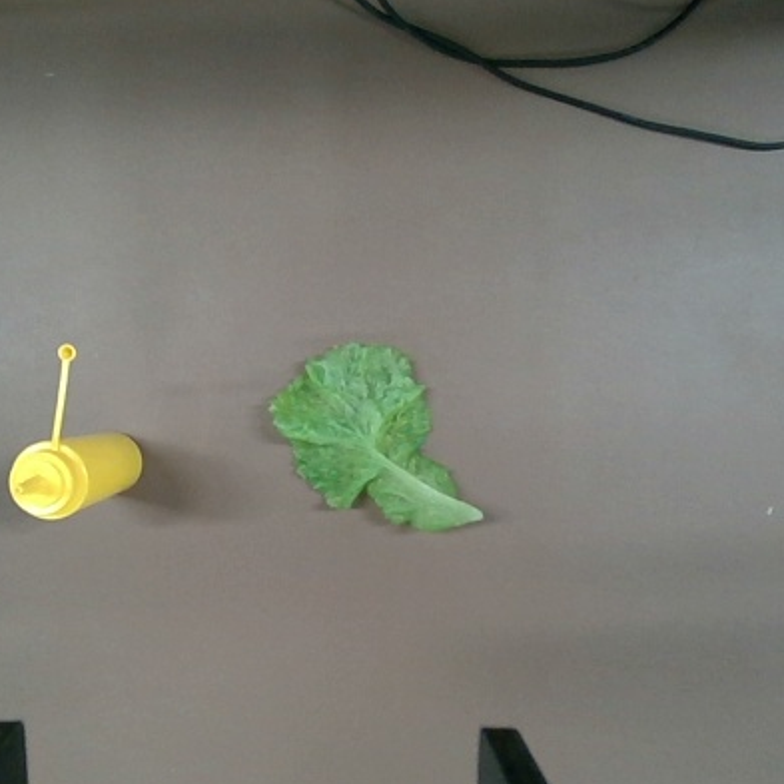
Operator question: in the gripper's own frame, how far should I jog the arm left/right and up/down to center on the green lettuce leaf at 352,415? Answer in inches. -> 1.8 in right, then 1.8 in up
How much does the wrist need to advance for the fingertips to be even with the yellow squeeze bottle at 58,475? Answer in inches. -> ~11.5 in
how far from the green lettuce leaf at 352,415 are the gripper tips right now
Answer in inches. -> ~16.8 in
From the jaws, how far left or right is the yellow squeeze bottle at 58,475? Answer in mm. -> 134 mm left
